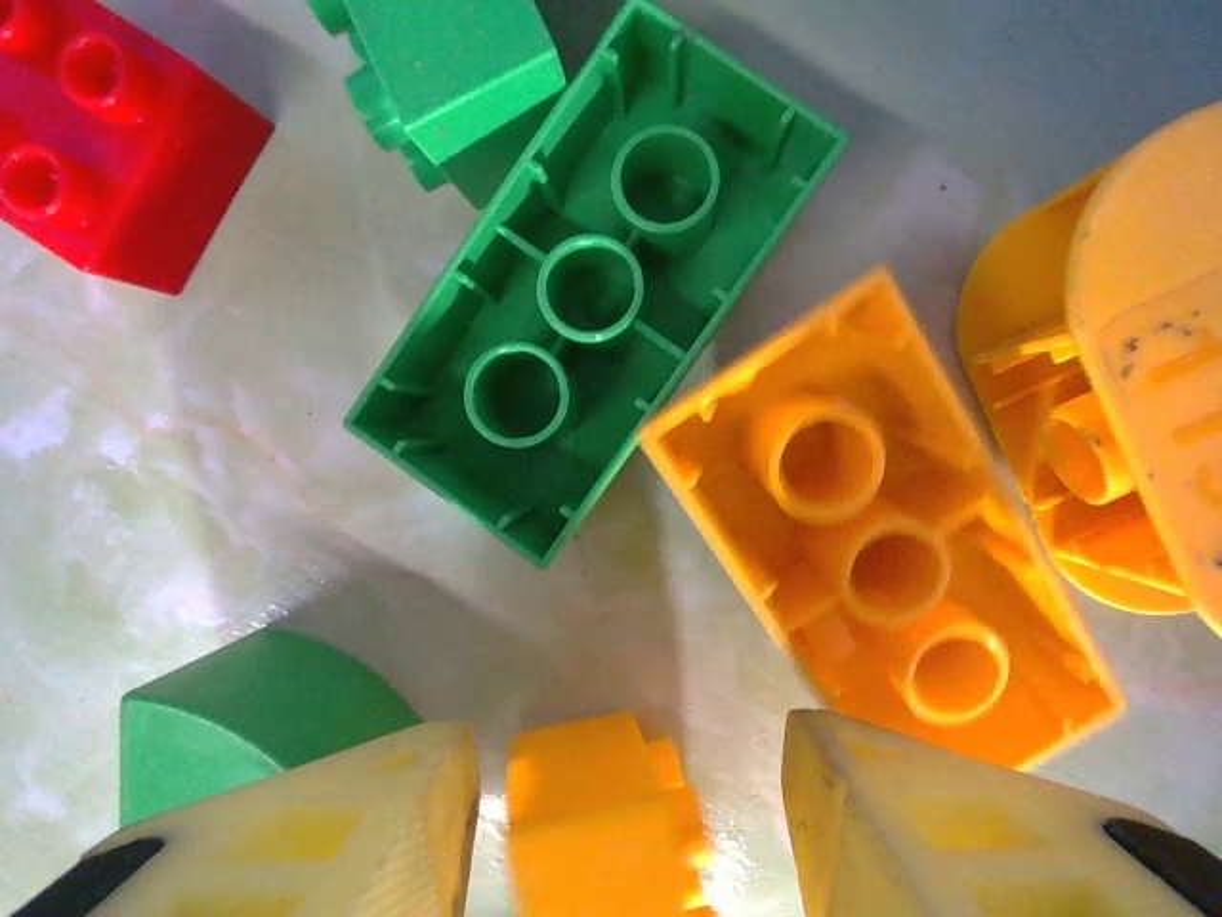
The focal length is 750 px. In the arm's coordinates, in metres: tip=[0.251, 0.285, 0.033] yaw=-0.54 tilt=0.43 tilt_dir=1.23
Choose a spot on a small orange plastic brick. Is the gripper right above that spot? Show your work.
Small orange plastic brick: pixel (587, 809)
Going straight down, the gripper lands at: (641, 696)
Gap right in the image ≈ -0.006 m
Gap up in the image ≈ -0.008 m
Image right, in the arm's axes = (cos(yaw), sin(yaw)) = (cos(-0.54), sin(-0.54)) = (0.858, -0.514)
Image up, in the arm's axes = (-sin(yaw), cos(yaw)) = (0.514, 0.858)
Move = gap right * image right + gap up * image up = -0.006 * (0.858, -0.514) + (-0.008) * (0.514, 0.858) = (-0.009, -0.004) m
Target = tip + move = (0.251, 0.285) + (-0.009, -0.004) = (0.242, 0.281) m
Length of the move = sqrt((-0.009)^2 + (-0.004)^2) = 0.010 m
Lined up (within 0.02 m)? 0.010 < 0.02, so yes
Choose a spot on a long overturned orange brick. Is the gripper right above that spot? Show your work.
Long overturned orange brick: pixel (879, 518)
Going straight down, the gripper lands at: (641, 696)
Gap right in the image ≈ 0.031 m
Gap up in the image ≈ 0.029 m
Image right, in the arm's axes = (cos(yaw), sin(yaw)) = (cos(-0.54), sin(-0.54)) = (0.858, -0.514)
Image up, in the arm's axes = (-sin(yaw), cos(yaw)) = (0.514, 0.858)
Move = gap right * image right + gap up * image up = 0.031 * (0.858, -0.514) + 0.029 * (0.514, 0.858) = (0.042, 0.009) m
Target = tip + move = (0.251, 0.285) + (0.042, 0.009) = (0.293, 0.294) m
Length of the move = sqrt(0.042^2 + 0.009^2) = 0.043 m
Lined up (within 0.02 m)? 0.043 >= 0.02, so no
